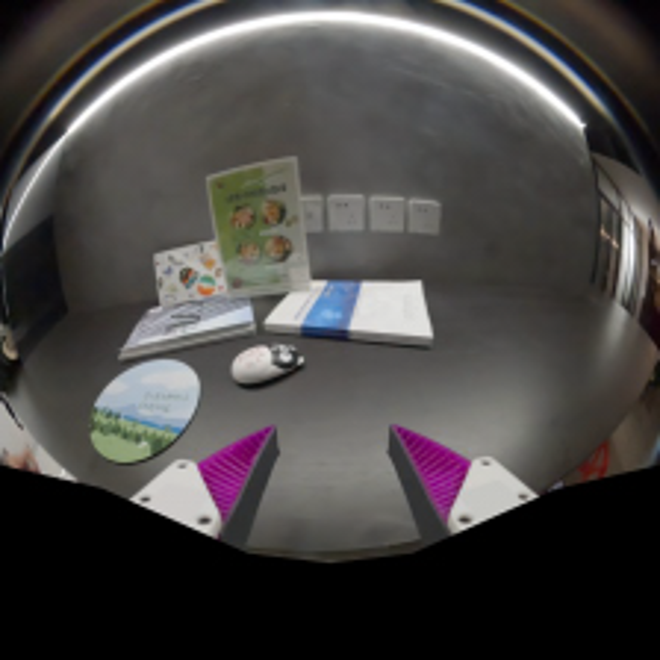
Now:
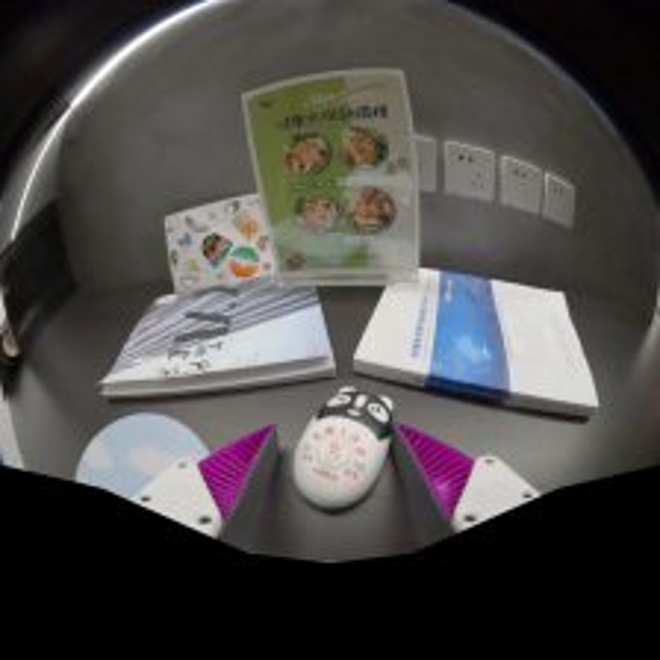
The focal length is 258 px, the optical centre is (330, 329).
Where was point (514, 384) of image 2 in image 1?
[353, 326]
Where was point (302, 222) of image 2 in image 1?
[240, 258]
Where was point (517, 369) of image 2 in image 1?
[358, 320]
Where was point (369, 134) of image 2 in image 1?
[276, 203]
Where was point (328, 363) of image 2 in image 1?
[250, 327]
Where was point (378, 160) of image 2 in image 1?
[281, 218]
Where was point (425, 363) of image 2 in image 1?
[300, 321]
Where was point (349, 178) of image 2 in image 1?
[265, 230]
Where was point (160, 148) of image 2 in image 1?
[149, 204]
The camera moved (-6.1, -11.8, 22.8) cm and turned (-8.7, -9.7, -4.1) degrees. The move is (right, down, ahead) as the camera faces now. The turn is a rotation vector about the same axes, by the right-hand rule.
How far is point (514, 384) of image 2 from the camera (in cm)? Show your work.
In image 1: (353, 326)
Lens distortion: too large to triangulate
Depth by eye ≈ 19.7 cm
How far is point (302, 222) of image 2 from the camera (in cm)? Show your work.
In image 1: (240, 258)
Lens distortion: too large to triangulate
Depth by eye ≈ 33.0 cm
